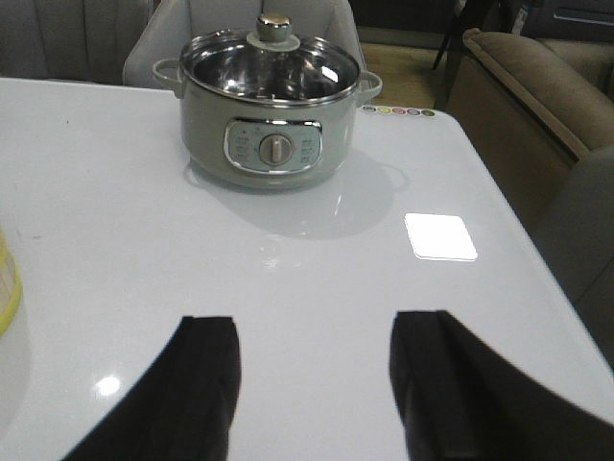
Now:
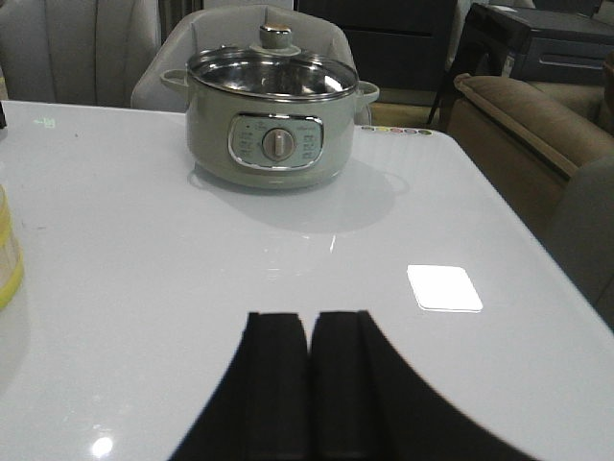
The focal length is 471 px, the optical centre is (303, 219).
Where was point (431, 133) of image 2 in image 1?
[434, 113]
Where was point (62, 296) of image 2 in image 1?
[61, 319]
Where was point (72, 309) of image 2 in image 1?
[71, 335]
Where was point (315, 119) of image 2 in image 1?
[314, 124]
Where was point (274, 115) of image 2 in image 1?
[272, 121]
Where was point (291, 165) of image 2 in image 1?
[288, 169]
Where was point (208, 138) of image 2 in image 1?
[204, 139]
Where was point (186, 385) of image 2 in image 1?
hidden
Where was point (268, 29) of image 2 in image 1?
[265, 22]
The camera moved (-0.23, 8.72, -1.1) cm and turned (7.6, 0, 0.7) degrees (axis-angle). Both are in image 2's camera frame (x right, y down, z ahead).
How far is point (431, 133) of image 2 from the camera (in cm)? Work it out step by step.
In image 1: (434, 113)
Lens distortion: small
With the camera's turn undone = (434, 113) rotated by (-7.6, 0, -0.7) degrees = (430, 176)
Shift in y = 176 − 133 = 43 px
Pixels from centre = 176 − 219 = -43 px
Depth = (focal length × move down − pixels from centre × move ahead) ÷ shift = (471 × 8.72 − (-43) × (-1.1)) ÷ 43 = (4107.12 − 47.3) ÷ 43 = 4059.82 ÷ 43 = 94.4 cm
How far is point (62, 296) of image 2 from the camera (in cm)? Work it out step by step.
In image 1: (61, 319)
Lens distortion: small
With the camera's turn undone = (61, 319) rotated by (-7.6, 0, -0.7) degrees = (53, 390)
Shift in y = 390 − 296 = 94 px
Pixels from centre = 390 − 219 = 171 px
Depth = (focal length × move down − pixels from centre × move ahead) ÷ shift = (471 × 8.72 − 171 × (-1.1)) ÷ 94 = (4107.12 − (-188.1)) ÷ 94 = 4295.22 ÷ 94 = 45.7 cm
